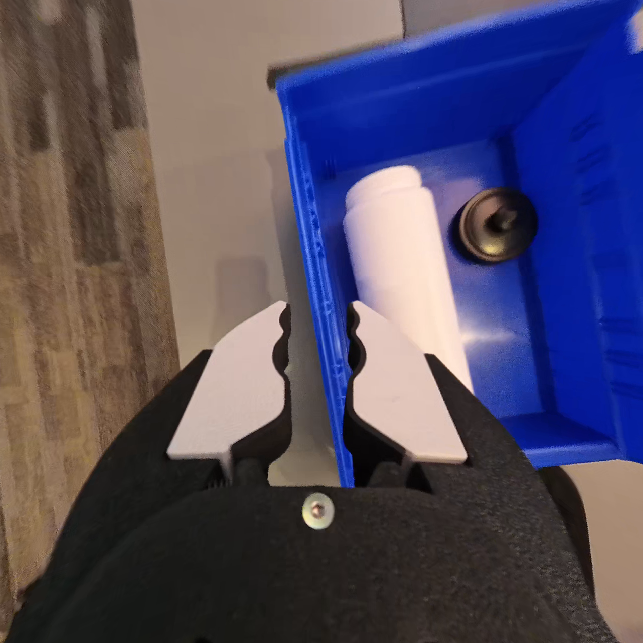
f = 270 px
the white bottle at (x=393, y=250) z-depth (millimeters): 194
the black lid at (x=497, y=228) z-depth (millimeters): 228
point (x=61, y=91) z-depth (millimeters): 1104
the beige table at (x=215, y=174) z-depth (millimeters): 281
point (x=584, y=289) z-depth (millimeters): 207
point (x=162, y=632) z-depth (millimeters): 37
